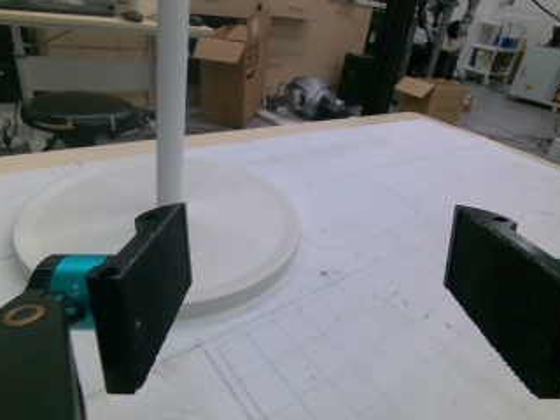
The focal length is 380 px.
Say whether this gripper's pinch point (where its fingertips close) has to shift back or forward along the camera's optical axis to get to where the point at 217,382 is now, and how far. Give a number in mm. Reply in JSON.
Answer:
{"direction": "forward", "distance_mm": 76}

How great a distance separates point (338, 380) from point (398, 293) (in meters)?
0.092

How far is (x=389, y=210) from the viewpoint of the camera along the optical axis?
1.241ft

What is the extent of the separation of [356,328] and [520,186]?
1.277 feet

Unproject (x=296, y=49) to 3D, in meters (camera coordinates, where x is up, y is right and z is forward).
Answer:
(1.255, 0.132, 2.957)

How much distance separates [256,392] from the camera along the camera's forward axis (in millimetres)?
186

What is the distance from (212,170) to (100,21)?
1265 mm

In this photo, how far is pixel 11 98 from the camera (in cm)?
231.7

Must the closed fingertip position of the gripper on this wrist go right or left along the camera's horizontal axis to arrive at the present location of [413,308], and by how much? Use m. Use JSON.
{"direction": "right", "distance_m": 0.080}

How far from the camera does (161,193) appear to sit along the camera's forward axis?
0.287 metres

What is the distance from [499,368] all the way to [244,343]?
0.150 meters

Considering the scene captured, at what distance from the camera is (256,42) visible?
7.623 ft

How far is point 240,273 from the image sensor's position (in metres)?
0.246

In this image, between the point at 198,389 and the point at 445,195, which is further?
the point at 445,195

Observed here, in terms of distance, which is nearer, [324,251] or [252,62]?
[324,251]

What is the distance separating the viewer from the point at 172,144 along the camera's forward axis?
0.877ft

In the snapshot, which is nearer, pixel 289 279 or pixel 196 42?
pixel 289 279

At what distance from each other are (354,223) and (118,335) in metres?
0.294

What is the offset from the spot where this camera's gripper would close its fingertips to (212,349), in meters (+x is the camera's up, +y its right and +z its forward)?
(-0.069, -0.047, 0.093)

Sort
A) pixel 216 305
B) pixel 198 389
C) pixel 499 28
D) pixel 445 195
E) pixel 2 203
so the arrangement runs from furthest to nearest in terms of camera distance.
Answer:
pixel 499 28
pixel 445 195
pixel 2 203
pixel 216 305
pixel 198 389

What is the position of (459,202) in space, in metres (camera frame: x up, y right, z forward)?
(0.009, 0.201, 0.423)

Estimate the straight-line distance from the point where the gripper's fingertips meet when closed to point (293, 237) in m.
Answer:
0.180

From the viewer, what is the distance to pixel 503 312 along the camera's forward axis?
0.080m

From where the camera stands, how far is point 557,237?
0.378m

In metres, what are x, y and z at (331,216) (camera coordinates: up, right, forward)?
(-0.006, 0.048, 0.352)

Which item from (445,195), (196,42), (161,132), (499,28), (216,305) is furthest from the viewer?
(499,28)

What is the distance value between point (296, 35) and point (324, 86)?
57.9cm
